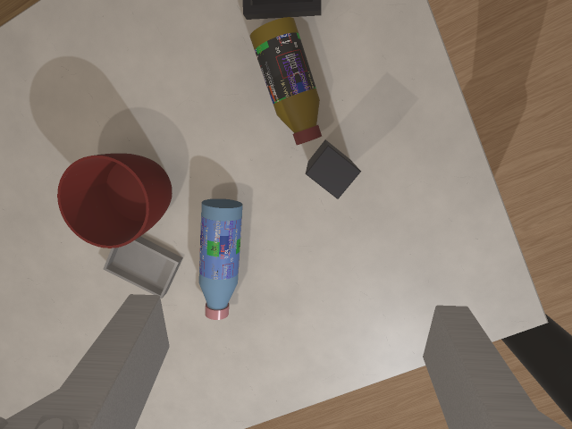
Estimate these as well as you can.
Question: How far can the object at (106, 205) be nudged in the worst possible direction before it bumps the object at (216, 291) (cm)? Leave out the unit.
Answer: 4.0

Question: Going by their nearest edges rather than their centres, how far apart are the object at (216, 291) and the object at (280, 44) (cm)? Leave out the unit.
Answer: 9.5

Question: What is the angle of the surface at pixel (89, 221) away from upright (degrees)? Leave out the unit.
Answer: 2

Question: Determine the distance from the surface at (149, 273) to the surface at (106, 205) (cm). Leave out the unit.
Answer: 10.4

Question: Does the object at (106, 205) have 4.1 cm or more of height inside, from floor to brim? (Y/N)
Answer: Y

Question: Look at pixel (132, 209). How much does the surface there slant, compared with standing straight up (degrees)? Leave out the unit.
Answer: 90

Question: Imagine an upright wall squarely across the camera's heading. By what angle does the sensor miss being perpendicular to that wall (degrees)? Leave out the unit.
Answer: 15

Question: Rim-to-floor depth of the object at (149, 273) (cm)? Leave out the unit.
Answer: 1.4

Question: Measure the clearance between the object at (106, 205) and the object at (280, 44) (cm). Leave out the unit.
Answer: 15.0

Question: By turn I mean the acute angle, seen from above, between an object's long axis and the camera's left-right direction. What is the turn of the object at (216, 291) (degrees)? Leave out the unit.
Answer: 85

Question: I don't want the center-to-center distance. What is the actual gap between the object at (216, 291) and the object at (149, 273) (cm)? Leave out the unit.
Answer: 3.1

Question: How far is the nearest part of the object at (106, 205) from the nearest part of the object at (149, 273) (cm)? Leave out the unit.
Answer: 1.4

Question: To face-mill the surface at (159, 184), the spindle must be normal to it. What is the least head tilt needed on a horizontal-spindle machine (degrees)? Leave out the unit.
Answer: 4

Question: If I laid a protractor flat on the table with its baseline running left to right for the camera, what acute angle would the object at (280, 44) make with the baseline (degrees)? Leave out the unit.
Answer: 71

